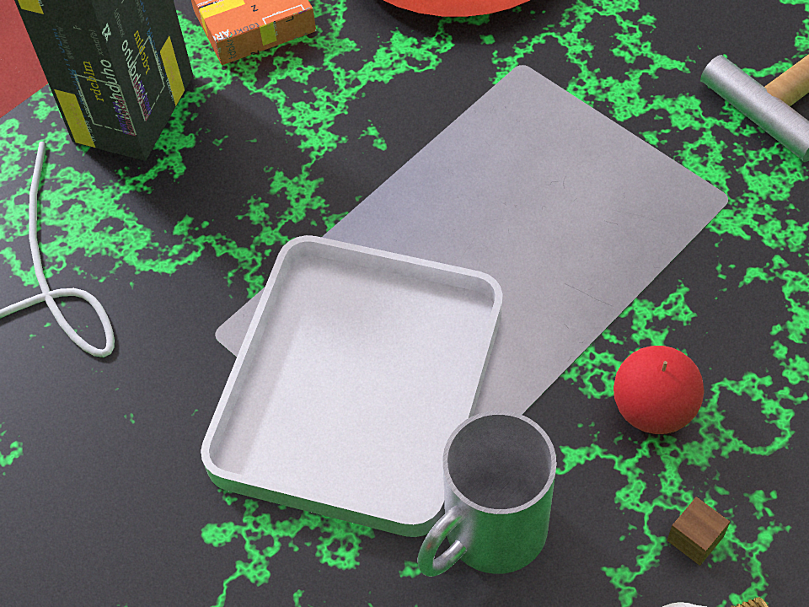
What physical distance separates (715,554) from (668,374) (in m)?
0.123

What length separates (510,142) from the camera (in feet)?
3.478

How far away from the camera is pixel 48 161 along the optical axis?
3.518ft

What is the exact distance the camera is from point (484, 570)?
2.850ft

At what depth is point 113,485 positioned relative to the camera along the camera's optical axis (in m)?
0.917

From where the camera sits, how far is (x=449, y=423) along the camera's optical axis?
92.6 centimetres

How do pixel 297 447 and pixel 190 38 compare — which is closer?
pixel 297 447

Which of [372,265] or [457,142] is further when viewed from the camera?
[457,142]

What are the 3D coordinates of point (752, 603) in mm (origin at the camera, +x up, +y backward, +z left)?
(-188, -821, -218)

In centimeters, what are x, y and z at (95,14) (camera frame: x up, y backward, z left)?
(20.4, -92.5, 21.8)

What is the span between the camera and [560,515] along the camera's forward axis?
89.0 centimetres

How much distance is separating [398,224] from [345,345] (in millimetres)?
116

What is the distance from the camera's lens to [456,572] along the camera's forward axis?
0.872m

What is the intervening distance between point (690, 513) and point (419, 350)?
0.228 metres

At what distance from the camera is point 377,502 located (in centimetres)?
89.7

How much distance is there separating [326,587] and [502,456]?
0.479ft

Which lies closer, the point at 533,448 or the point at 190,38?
the point at 533,448
